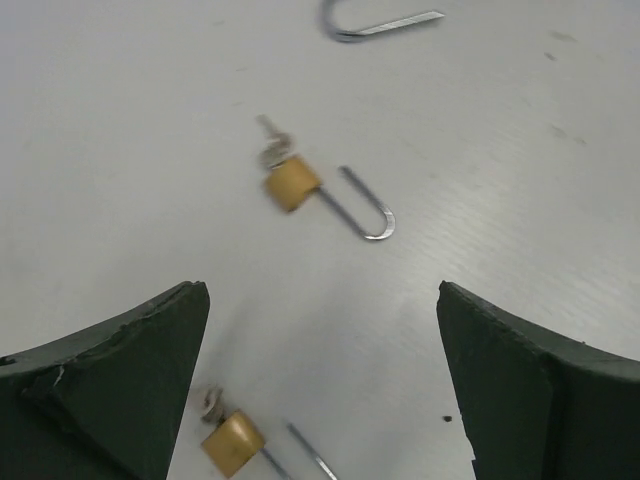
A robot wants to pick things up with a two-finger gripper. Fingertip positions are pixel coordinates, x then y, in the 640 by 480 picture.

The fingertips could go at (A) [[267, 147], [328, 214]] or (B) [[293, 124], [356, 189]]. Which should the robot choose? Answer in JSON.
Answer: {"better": "A", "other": "misses"}

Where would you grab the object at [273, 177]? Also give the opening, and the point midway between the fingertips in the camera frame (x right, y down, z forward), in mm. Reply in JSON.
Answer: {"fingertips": [[258, 153], [322, 221]], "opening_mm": 64, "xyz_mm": [-20, -37, 256]}

